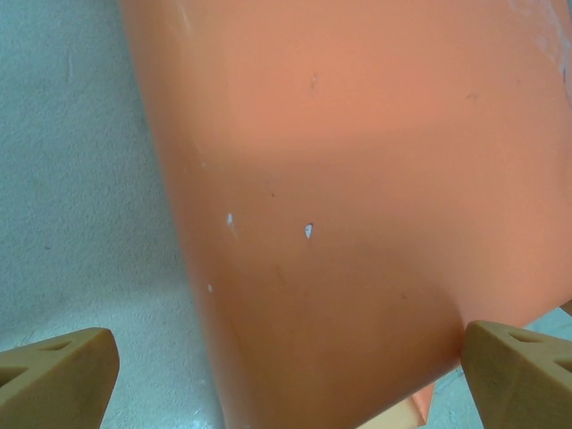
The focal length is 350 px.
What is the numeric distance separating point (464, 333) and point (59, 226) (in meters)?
0.138

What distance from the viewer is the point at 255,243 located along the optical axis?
78mm

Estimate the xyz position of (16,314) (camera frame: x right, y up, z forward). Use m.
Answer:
(-0.090, -0.034, 0.116)

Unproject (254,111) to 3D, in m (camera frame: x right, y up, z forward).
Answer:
(-0.007, 0.023, 0.081)

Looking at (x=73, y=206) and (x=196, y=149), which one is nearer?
(x=196, y=149)

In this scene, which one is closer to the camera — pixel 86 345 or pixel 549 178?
pixel 86 345

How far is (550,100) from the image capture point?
0.127m

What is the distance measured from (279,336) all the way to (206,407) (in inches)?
3.36

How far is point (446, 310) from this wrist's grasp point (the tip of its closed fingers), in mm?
47

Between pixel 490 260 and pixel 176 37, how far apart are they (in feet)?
0.354

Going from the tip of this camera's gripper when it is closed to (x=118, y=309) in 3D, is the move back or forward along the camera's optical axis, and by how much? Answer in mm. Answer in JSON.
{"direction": "forward", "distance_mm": 35}

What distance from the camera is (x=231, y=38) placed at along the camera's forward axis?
0.080 m

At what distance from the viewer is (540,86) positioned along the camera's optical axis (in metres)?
0.126

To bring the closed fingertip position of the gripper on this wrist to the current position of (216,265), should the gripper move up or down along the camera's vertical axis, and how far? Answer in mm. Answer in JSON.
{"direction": "up", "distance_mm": 22}

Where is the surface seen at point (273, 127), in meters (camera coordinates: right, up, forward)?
(-0.002, 0.020, 0.083)

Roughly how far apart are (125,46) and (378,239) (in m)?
0.120

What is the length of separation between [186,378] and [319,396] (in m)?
0.077

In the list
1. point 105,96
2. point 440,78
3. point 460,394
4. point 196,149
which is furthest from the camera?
point 460,394

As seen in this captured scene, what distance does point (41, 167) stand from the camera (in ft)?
0.398

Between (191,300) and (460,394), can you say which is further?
(460,394)

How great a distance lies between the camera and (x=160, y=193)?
0.448 ft

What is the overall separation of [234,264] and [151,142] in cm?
8.2

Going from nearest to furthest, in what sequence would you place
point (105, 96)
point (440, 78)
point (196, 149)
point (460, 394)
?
1. point (196, 149)
2. point (440, 78)
3. point (105, 96)
4. point (460, 394)

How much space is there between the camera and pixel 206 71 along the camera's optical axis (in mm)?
78

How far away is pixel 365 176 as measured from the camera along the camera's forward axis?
93mm

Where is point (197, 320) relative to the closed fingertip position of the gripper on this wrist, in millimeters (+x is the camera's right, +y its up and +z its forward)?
(-35, -9, 46)

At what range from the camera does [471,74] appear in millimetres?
113
